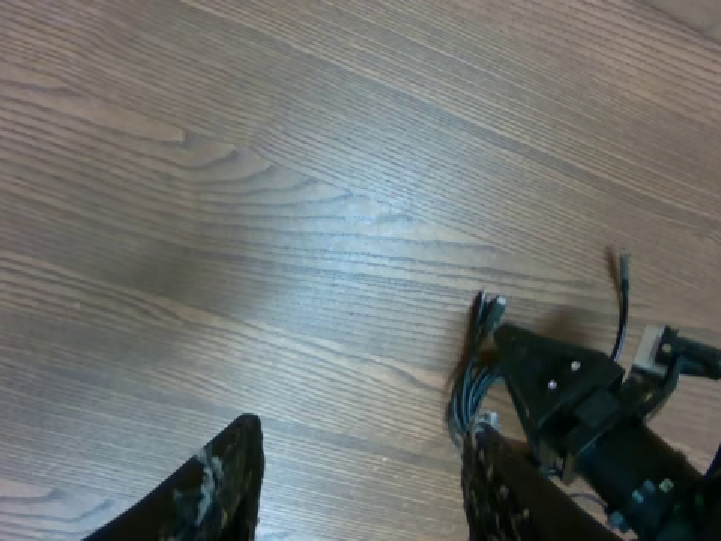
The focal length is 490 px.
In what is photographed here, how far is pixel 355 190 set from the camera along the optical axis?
0.393 m

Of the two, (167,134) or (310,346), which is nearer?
(167,134)

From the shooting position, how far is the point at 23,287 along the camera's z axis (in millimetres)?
350

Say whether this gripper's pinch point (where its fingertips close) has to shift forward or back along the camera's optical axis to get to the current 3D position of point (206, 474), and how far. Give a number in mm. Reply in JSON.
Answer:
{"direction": "back", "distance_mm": 26}

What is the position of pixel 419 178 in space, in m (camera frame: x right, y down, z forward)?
(0.049, -0.077, 0.404)

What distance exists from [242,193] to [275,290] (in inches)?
3.13

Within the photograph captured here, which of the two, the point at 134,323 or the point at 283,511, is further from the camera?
the point at 283,511

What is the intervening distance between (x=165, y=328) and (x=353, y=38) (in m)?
0.267

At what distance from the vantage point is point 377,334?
40.8 cm

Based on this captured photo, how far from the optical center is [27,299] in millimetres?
351

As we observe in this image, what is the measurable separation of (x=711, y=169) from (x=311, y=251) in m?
0.397

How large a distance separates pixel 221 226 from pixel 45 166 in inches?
4.97

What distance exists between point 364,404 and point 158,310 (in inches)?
7.13

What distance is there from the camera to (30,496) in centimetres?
36.4

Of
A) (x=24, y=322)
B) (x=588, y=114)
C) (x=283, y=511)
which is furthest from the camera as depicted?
(x=588, y=114)

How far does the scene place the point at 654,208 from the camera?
1.492 feet

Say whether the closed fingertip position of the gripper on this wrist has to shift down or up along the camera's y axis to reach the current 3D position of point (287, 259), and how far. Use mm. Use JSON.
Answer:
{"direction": "up", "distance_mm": 43}

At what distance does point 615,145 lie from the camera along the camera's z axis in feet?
1.443

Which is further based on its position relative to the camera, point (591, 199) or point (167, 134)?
point (591, 199)

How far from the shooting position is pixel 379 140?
394 millimetres

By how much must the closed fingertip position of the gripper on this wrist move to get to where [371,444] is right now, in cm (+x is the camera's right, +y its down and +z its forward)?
(0.9, 11.4, 32.1)

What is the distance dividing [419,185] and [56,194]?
0.272 meters

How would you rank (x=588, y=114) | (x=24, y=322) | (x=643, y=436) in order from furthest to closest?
(x=588, y=114) > (x=24, y=322) > (x=643, y=436)

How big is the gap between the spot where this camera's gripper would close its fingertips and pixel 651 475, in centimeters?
27.8

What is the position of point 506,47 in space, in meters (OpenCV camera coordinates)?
(0.124, -0.189, 0.410)

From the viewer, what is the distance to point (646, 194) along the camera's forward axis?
45.2 cm

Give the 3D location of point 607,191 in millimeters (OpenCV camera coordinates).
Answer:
(227, -73, 442)
